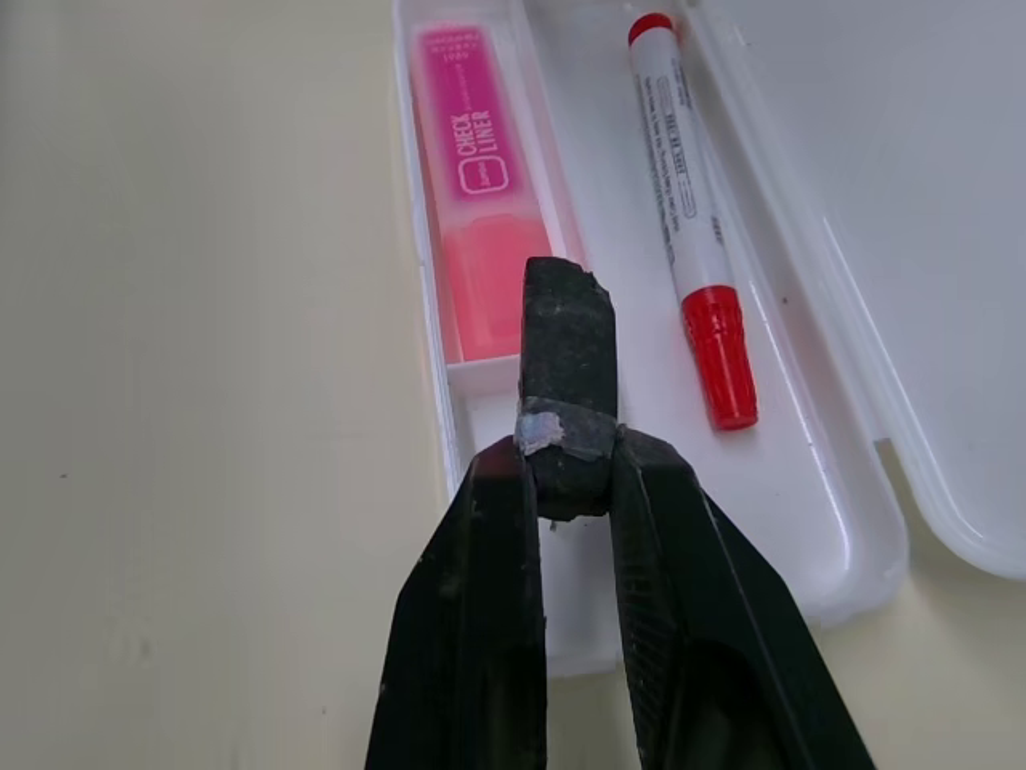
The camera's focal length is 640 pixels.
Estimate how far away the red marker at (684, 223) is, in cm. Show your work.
True size ≈ 1.3 cm
Endpoints: (663, 228), (716, 216)
Apparent size = √((716 − 663)² + (228 − 216)²) = 54 px
Depth = focal length × true size / apparent size = 640 × 1.3 / 54 = 15.4 cm
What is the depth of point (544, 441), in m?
0.094
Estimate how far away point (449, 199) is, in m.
0.157
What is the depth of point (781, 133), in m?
0.165
